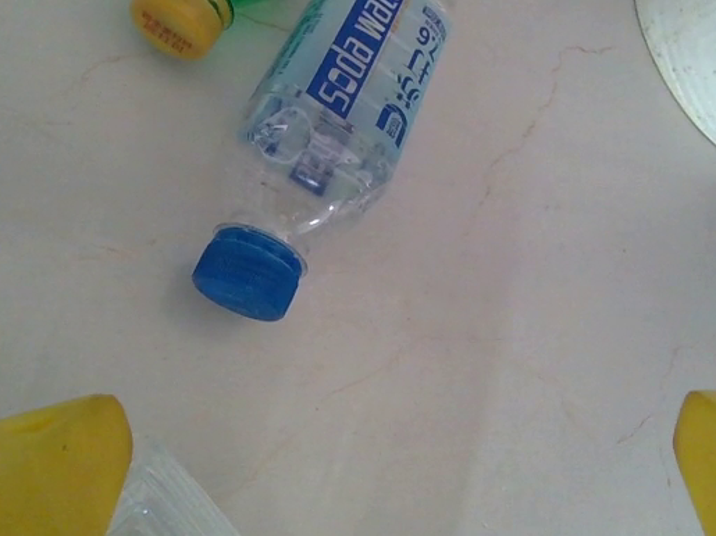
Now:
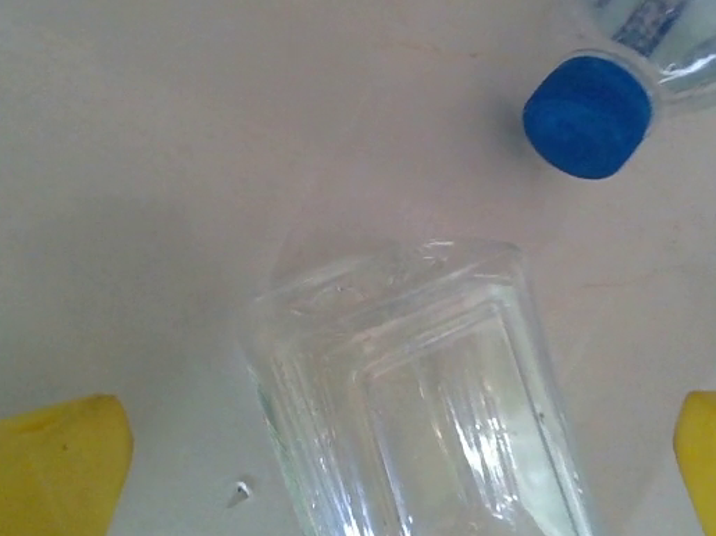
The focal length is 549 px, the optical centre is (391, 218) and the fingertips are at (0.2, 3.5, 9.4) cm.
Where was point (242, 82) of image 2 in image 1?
out of view
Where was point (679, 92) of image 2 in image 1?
[318, 228]
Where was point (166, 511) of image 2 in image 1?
out of view
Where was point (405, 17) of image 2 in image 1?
[71, 235]
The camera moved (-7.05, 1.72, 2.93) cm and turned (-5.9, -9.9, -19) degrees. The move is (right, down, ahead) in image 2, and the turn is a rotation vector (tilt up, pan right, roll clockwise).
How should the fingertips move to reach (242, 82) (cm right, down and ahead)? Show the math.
Same point in image 1: out of view, so can't triangulate
Estimated depth ≈ 14.0 cm
Right of the camera = (x − centre x) × depth ÷ focal length = (242 − 391) × 14.0 ÷ 549 = -3.8 cm
Down from the camera = (y − centre y) × depth ÷ focal length = (82 − 218) × 14.0 ÷ 549 = -3.5 cm
From the fingertips = (right, down, depth) − fingertips = (-3.8, -3.5, 14.0) − (0.2, 3.5, 9.4) = (-4.0, -7.0, 4.6) cm
Between the fingers? no
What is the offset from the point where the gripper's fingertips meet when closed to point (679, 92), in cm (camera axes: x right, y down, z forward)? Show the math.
Same point in image 1: (318, 228)
Lens distortion: small
Corrected for the turn = (318, 228) rotated by (5.9, 9.9, 19) degrees = (422, 164)
Disparity in x = 422 − 679 = -257 px
Pixels from centre = 422 − 391 = 31 px
Depth = (focal length × move right − pixels from centre × move ahead) ÷ disparity = (549 × (-7.05) − 31 × 2.93) ÷ (-257) = (-3870.45 − 90.83) ÷ (-257) = -3961.28 ÷ (-257) = 15.4 cm
Right of the camera = (x − centre x) × depth ÷ focal length = (679 − 391) × 15.4 ÷ 549 = 8.1 cm
Down from the camera = (y − centre y) × depth ÷ focal length = (92 − 218) × 15.4 ÷ 549 = -3.5 cm
From the fingertips = (right, down, depth) − fingertips = (8.1, -3.5, 15.4) − (0.2, 3.5, 9.4) = (7.9, -7.0, 6.0) cm
Between the fingers? no
